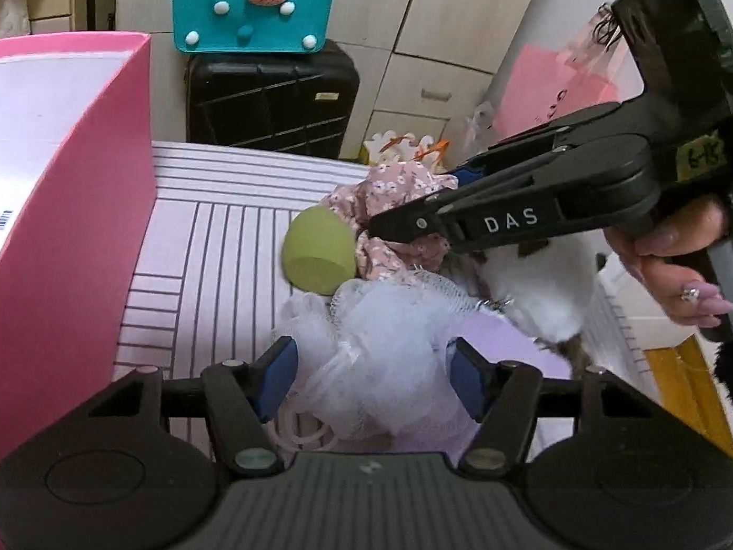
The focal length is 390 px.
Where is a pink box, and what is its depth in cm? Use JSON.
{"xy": [49, 110], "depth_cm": 15.4}
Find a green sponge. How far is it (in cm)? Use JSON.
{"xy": [318, 250], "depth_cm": 19.0}
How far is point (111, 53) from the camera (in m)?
0.143
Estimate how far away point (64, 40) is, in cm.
13.0
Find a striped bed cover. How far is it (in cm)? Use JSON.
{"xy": [210, 290], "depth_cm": 19.3}
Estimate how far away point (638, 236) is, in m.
0.135
